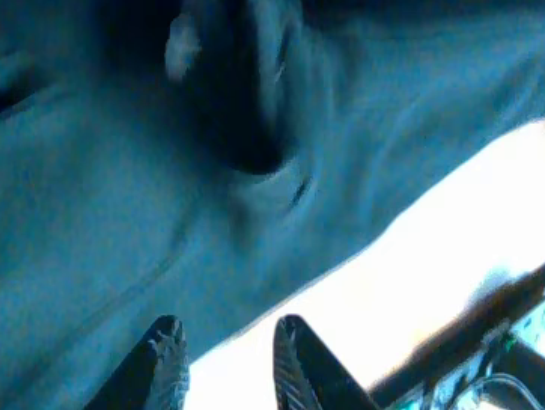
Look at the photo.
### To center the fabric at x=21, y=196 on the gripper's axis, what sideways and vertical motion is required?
80 mm to the left; 21 mm down

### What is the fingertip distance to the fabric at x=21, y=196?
about 125 mm

